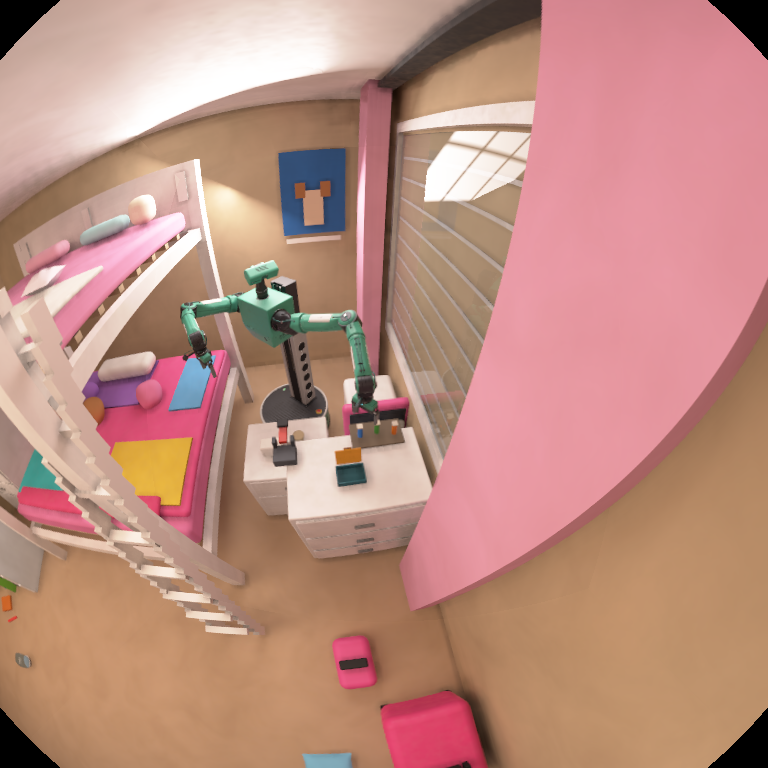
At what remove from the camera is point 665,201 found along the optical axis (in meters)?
0.140

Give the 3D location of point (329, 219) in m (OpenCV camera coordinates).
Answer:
(-0.451, -1.360, 2.222)

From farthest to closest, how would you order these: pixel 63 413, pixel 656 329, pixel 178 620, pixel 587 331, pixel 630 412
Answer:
pixel 178 620 > pixel 63 413 > pixel 587 331 > pixel 630 412 > pixel 656 329

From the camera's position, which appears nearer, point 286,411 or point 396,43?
point 396,43

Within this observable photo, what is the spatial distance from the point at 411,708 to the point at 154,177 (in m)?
3.389

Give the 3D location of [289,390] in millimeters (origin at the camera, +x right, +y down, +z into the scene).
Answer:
(-814, 56, 2522)

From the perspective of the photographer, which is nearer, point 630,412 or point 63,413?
point 630,412

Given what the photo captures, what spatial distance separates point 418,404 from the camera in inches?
62.89

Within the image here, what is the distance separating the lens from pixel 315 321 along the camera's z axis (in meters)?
1.489

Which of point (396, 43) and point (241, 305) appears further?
point (241, 305)

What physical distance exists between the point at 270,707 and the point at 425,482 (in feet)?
5.807

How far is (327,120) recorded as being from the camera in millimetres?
1643

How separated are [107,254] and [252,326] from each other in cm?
99.5

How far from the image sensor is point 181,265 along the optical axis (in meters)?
2.151

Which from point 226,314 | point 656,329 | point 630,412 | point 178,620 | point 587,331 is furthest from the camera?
point 226,314

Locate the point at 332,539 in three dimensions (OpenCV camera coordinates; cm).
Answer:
(-27.9, 84.1, 147.4)

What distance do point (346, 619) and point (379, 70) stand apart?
9.895ft

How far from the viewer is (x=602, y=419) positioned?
265 millimetres

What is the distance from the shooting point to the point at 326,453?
1.511 m

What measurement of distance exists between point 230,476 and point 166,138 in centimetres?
282.0

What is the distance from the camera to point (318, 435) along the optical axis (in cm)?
186.7

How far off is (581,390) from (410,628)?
191.2 cm

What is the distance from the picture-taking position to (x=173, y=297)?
7.640ft
